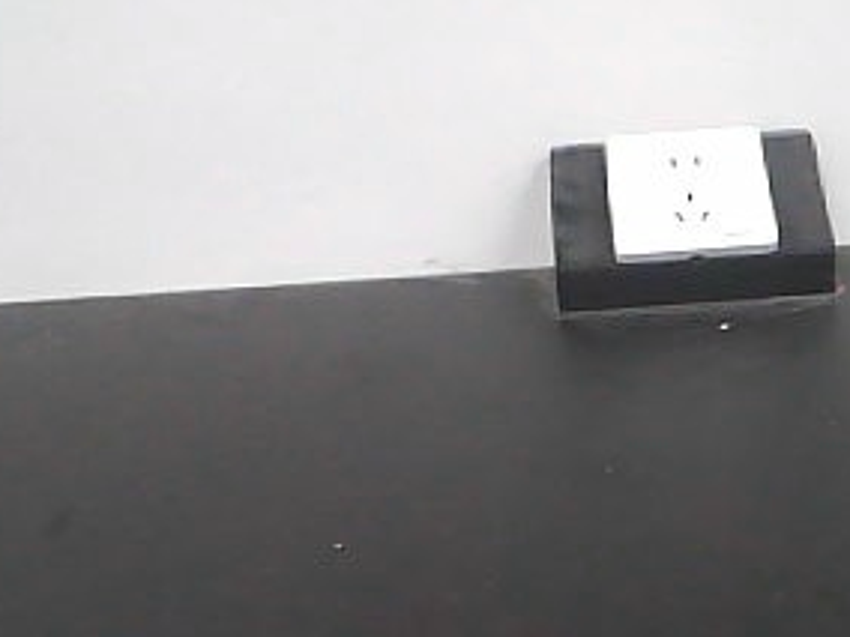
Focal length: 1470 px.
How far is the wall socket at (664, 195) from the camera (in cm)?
77.1
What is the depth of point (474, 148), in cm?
81.3
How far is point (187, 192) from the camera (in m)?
0.81
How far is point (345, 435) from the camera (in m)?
0.63
